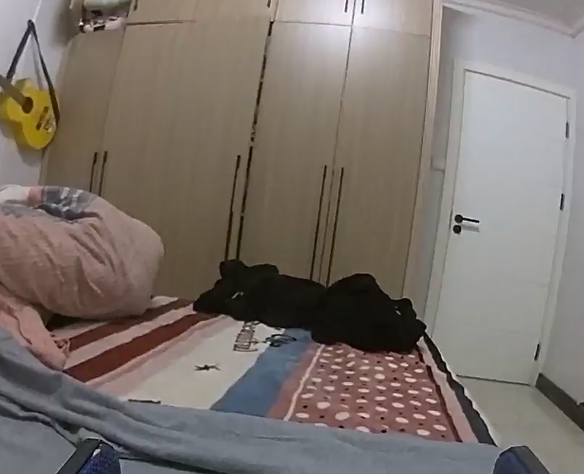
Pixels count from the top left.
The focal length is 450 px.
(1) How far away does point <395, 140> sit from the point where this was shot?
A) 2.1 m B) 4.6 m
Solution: A
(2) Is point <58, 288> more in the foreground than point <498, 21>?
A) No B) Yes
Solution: B
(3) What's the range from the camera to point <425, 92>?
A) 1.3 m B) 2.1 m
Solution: B
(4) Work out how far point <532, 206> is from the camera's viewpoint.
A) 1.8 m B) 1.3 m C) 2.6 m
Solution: C
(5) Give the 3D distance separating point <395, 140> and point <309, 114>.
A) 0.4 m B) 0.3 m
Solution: A
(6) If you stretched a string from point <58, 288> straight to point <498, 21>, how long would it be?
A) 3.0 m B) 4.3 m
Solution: A
